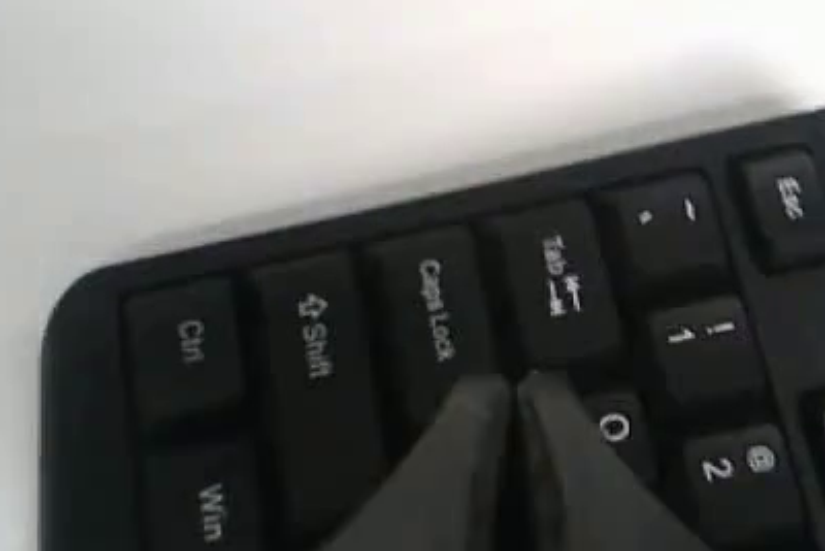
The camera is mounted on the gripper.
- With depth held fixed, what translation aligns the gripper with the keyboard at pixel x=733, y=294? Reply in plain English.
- 3.4 cm right and 1.0 cm up in the end effector's frame.
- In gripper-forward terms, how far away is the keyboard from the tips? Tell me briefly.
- 3.6 cm from the fingertips.
